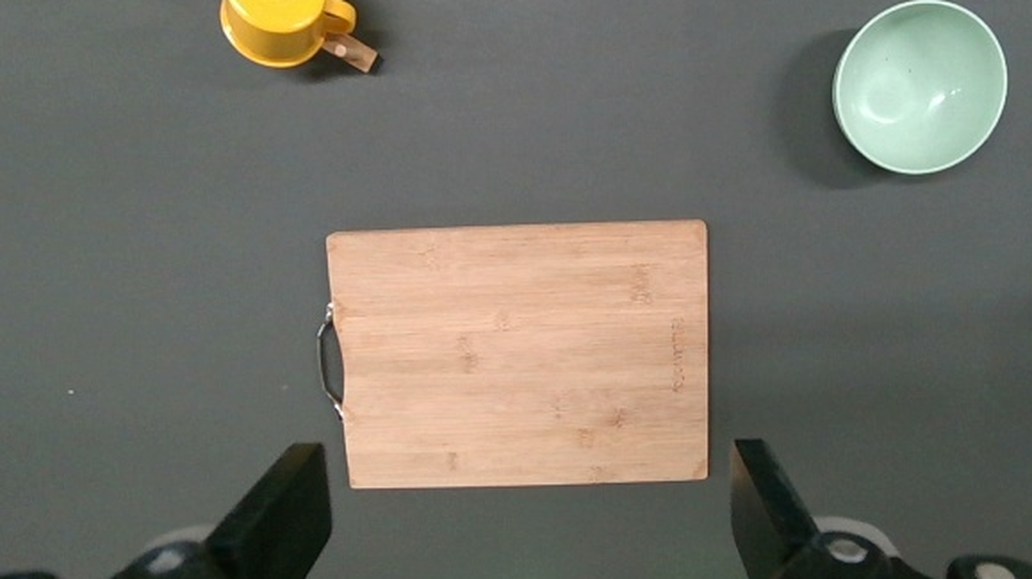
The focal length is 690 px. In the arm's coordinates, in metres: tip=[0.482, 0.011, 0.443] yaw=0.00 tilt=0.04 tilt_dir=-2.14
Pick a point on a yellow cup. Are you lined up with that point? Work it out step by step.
Yellow cup: at (278, 11)
Going straight down, the gripper lands at: (575, 235)
Offset right in the image ≈ -0.203 m
Offset up in the image ≈ 0.177 m
Image right, in the arm's axes = (cos(yaw), sin(yaw)) = (cos(0.00), sin(0.00)) = (1.000, 0.000)
Image up, in the arm's axes = (-sin(yaw), cos(yaw)) = (0.000, 1.000)
Move = offset right * image right + offset up * image up = -0.203 * (1.000, 0.000) + 0.177 * (0.000, 1.000) = (-0.203, 0.177) m
Target = tip + move = (0.482, 0.011) + (-0.203, 0.177) = (0.279, 0.188) m
Distance to move = sqrt((-0.203)^2 + 0.177^2) = 0.269 m
Lined up (within 0.02 m)? 0.269 >= 0.02, so no
